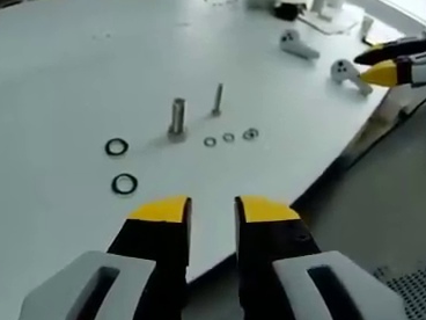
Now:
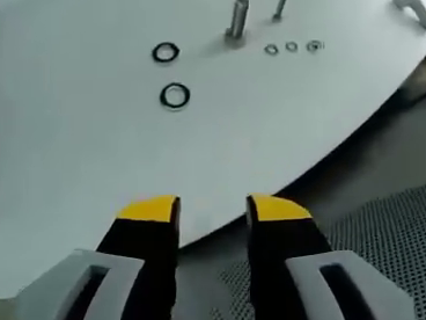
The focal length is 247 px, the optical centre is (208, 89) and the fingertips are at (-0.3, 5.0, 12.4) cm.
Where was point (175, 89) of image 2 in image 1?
[124, 179]
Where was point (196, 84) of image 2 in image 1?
[143, 174]
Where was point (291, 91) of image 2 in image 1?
[228, 176]
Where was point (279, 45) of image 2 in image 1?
[217, 137]
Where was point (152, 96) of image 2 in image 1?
[104, 185]
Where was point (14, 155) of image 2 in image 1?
out of view
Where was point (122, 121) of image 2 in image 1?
[78, 204]
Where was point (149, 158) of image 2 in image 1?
[102, 236]
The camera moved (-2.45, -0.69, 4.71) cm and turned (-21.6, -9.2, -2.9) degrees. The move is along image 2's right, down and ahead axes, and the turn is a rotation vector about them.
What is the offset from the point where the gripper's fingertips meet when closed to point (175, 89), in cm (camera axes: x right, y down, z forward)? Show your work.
Same point in image 1: (124, 179)
Lens distortion: too large to triangulate
Depth by eye ≈ 29.5 cm
Right of the camera = (x - centre x) · depth / focal length = (175 - 208) · 29.5 / 247 = -3.9 cm
Down from the camera = (y - centre y) · depth / focal length = (89 - 89) · 29.5 / 247 = 0.0 cm
From the fingertips = (right, down, depth) - fingertips = (-3.9, 0.0, 29.5) - (-0.3, 5.0, 12.4) = (-3.6, -5.0, 17.1) cm
Between the fingers? no
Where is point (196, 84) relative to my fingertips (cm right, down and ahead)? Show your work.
Same point in image 1: (143, 174)
Lens distortion: too large to triangulate
Depth by eye ≈ 30.0 cm
Right of the camera = (x - centre x) · depth / focal length = (196 - 208) · 30.0 / 247 = -1.5 cm
Down from the camera = (y - centre y) · depth / focal length = (84 - 89) · 30.0 / 247 = -0.6 cm
From the fingertips = (right, down, depth) - fingertips = (-1.5, -0.6, 30.0) - (-0.3, 5.0, 12.4) = (-1.2, -5.6, 17.6) cm
Between the fingers? no
